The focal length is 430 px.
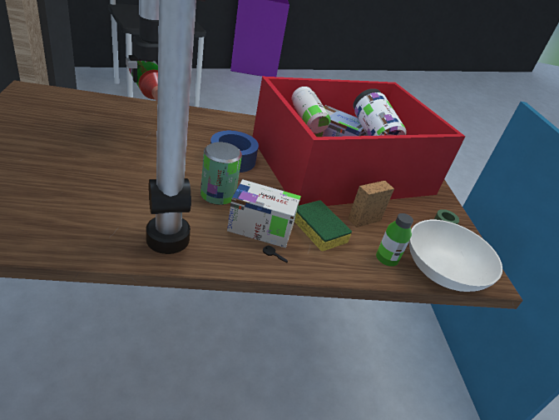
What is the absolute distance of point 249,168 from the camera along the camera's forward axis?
100.9 cm

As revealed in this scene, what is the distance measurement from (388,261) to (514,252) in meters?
0.639

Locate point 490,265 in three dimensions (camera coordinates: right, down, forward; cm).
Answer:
(42.0, 11.0, 84.0)

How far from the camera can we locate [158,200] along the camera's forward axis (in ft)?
2.261

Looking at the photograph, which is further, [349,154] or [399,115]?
[399,115]

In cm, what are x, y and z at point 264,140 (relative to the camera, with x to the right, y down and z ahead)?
(-3.6, -17.1, 105.6)

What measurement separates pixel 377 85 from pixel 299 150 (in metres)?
0.414

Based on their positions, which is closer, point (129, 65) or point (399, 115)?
point (129, 65)

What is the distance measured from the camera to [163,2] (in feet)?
1.685

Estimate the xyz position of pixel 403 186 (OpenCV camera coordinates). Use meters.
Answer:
(0.294, -0.057, 1.013)

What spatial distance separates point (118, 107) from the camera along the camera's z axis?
3.729 feet

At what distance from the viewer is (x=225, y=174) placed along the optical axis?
0.842 m

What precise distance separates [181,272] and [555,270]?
0.956 meters

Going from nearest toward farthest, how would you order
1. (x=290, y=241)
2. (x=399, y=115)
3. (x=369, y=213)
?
(x=290, y=241) → (x=369, y=213) → (x=399, y=115)

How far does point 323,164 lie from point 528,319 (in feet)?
2.551

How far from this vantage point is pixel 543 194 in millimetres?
1157

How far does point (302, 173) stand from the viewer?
2.902 feet

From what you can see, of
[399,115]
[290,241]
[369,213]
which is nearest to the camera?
[290,241]

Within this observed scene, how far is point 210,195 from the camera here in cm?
87.3

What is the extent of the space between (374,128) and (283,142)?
0.212m

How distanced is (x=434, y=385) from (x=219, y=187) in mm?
1034

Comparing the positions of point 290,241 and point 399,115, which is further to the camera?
point 399,115

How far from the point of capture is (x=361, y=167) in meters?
0.922
